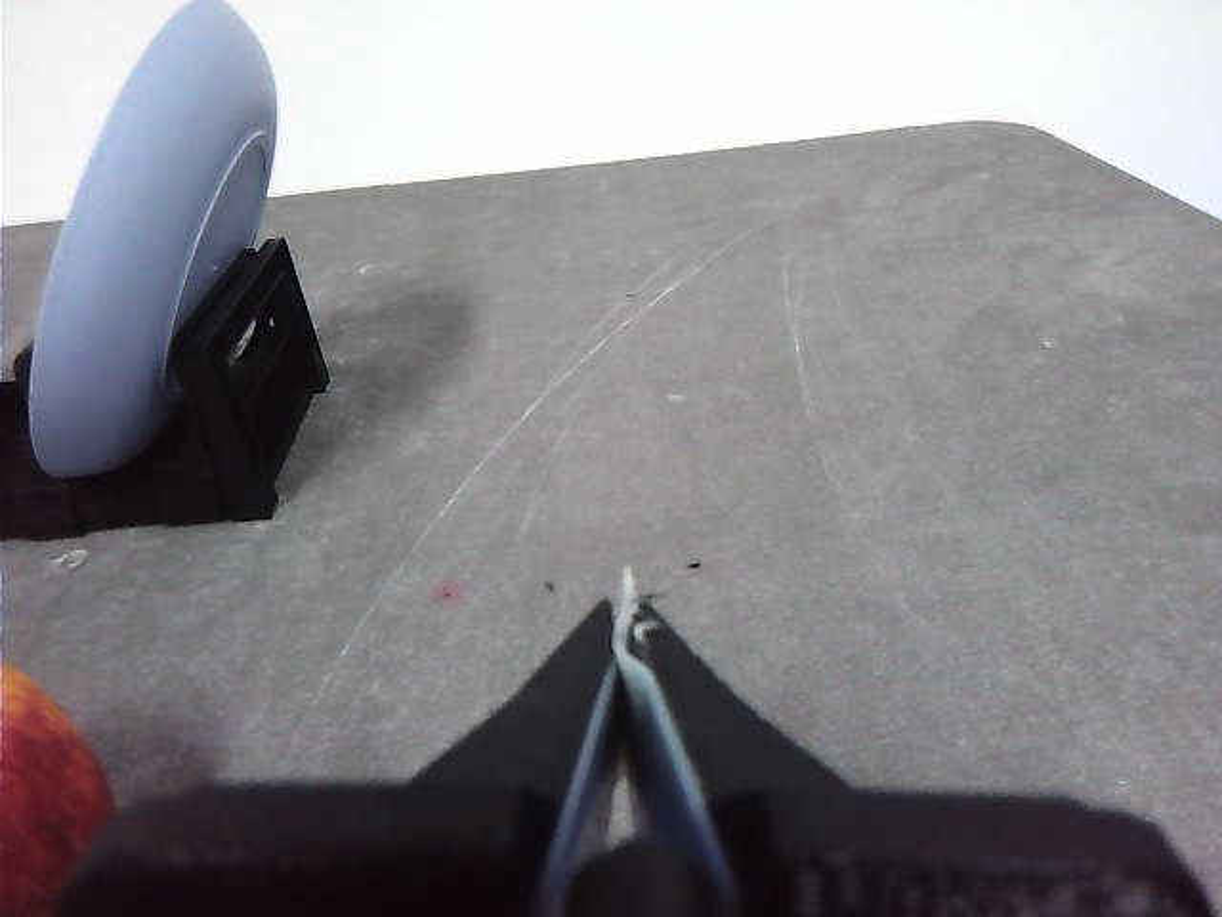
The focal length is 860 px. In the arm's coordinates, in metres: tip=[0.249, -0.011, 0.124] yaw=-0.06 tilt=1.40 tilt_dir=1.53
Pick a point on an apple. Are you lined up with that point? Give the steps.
Apple: pixel (58, 801)
Where the gripper would land if lowered straight down: below the image
Gap right in the image ≈ -0.134 m
Gap up in the image ≈ 0.027 m
Image right, in the arm's axes = (cos(yaw), sin(yaw)) = (cos(-0.06), sin(-0.06)) = (0.998, -0.060)
Image up, in the arm's axes = (-sin(yaw), cos(yaw)) = (0.060, 0.998)
Move = gap right × image right + gap up × image up = -0.134 × (0.998, -0.060) + 0.027 × (0.060, 0.998) = (-0.132, 0.035) m
Target = tip + move = (0.249, -0.011) + (-0.132, 0.035) = (0.117, 0.024) m
Distance to move = √((-0.132)² + 0.035²) = 0.137 m
Lined up (within 0.02 m)? 0.137 ≥ 0.02, so no
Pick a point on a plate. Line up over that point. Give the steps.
Plate: pixel (167, 205)
Where the gripper would land if lowered straight down: below the image
Gap right in the image ≈ -0.146 m
Gap up in the image ≈ 0.176 m
Image right, in the arm's axes = (cos(yaw), sin(yaw)) = (cos(-0.06), sin(-0.06)) = (0.998, -0.060)
Image up, in the arm's axes = (-sin(yaw), cos(yaw)) = (0.060, 0.998)
Move = gap right × image right + gap up × image up = -0.146 × (0.998, -0.060) + 0.176 × (0.060, 0.998) = (-0.135, 0.184) m
Target = tip + move = (0.249, -0.011) + (-0.135, 0.184) = (0.114, 0.173) m
Distance to move = √((-0.135)² + 0.184²) = 0.228 m
Lined up already (within 0.02 m)? 0.228 ≥ 0.02, so no
